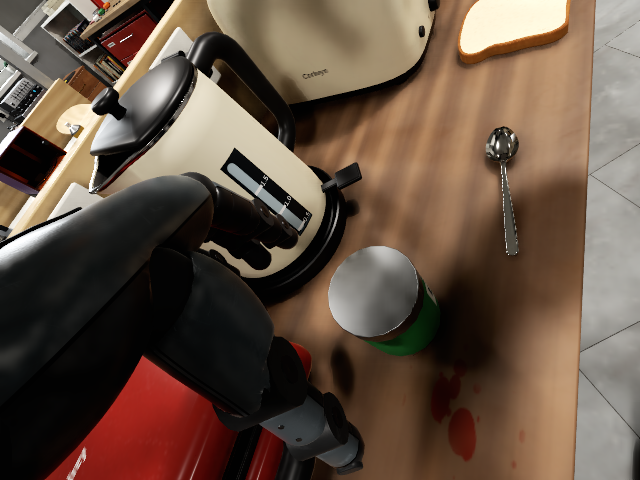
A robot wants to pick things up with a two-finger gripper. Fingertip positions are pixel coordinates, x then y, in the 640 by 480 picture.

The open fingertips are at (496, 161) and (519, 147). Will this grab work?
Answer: No

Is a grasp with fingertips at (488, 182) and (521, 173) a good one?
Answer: Yes

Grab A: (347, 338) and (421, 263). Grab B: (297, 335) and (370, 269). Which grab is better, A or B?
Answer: A

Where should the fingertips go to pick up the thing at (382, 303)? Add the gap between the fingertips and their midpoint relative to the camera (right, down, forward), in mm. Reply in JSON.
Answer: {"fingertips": [[347, 341], [420, 260]], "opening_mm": 90, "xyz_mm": [53, 50, 274]}

